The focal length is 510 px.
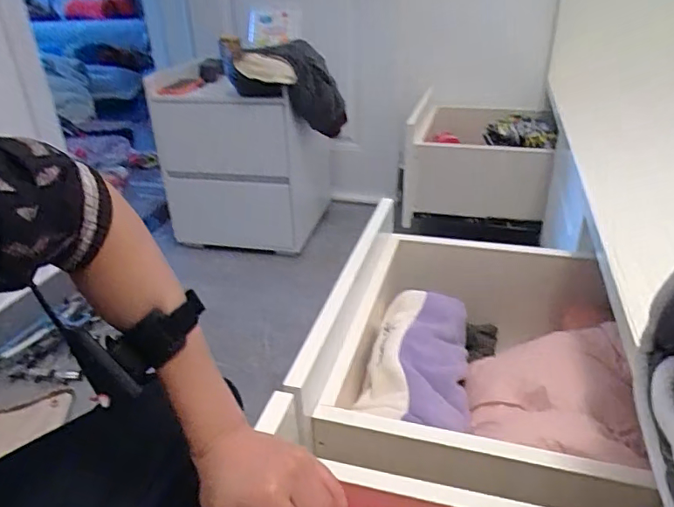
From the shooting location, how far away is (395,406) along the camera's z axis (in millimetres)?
579

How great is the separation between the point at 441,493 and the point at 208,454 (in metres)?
0.22

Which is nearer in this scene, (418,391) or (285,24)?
(418,391)

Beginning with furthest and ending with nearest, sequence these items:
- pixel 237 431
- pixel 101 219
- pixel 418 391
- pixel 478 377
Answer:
pixel 478 377
pixel 418 391
pixel 237 431
pixel 101 219

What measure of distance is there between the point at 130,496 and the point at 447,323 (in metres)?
0.45

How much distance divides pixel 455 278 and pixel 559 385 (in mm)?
314

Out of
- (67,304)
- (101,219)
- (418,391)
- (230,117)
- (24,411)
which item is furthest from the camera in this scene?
(230,117)

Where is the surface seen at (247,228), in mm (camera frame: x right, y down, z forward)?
(-257, -71, 1473)

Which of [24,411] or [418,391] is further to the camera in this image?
[24,411]

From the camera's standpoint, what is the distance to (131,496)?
1.609 feet

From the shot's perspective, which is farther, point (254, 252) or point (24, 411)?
point (254, 252)

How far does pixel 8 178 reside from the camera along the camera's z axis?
28.9 cm

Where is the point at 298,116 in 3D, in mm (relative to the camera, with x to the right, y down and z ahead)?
(-103, -363, 1364)

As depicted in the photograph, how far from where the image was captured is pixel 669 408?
34.8 centimetres

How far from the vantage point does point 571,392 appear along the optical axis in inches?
23.71

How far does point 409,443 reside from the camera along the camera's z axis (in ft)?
1.67

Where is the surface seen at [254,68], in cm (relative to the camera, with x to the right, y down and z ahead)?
(-19.9, -44.5, 123.5)

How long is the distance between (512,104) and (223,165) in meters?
0.85

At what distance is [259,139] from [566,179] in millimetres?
786

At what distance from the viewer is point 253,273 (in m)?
1.46

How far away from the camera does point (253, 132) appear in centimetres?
138.8

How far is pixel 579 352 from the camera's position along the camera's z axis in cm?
66.3

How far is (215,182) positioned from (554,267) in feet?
3.08
